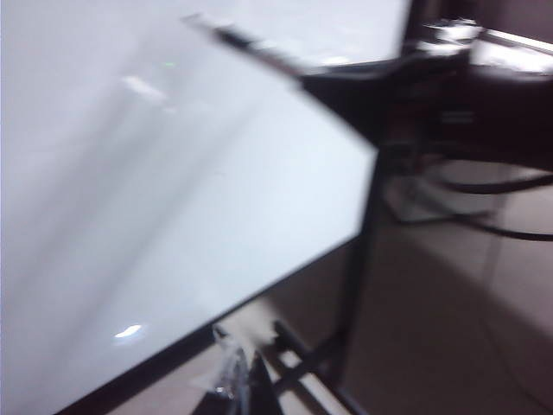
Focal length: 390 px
Please report the distance between the lens and the spot at (412, 373).
Around 123.1 cm.
From the camera, how far is the spot at (81, 29)?
Maybe 29.2 cm.
Find the depth of the spot at (523, 354).
Estimated at 129.0 cm.
